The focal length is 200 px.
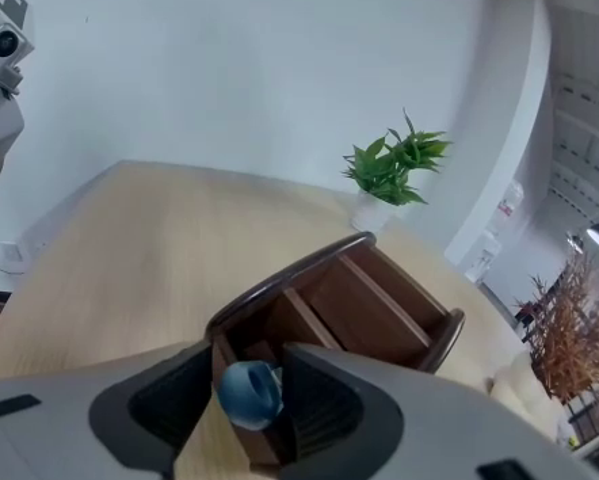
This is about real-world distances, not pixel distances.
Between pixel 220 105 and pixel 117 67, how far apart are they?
0.29 m

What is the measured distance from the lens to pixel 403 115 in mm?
705

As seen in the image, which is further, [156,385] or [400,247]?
[400,247]

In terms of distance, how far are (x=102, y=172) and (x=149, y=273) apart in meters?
0.50

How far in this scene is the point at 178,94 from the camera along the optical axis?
397 millimetres

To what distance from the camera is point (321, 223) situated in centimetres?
46.6

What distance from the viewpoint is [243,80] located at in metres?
0.45

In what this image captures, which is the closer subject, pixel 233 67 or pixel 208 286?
pixel 208 286

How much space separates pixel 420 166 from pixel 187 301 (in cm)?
47.8

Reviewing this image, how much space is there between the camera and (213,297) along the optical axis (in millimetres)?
201

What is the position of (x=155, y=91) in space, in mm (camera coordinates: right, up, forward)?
(-343, 387, 365)

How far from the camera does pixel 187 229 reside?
27.8 centimetres

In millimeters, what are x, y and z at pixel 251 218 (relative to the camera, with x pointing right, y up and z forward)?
(-89, 40, 372)

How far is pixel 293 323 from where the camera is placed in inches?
4.64

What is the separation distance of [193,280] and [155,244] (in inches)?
3.25

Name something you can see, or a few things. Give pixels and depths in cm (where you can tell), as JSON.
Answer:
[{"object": "wooden holder", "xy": [392, 298]}, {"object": "utility knife", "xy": [251, 395]}, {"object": "table", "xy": [121, 247], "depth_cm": 19.6}, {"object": "potted green plant", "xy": [392, 171], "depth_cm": 41.6}]

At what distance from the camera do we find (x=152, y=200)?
30.8cm

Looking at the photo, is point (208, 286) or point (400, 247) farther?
point (400, 247)
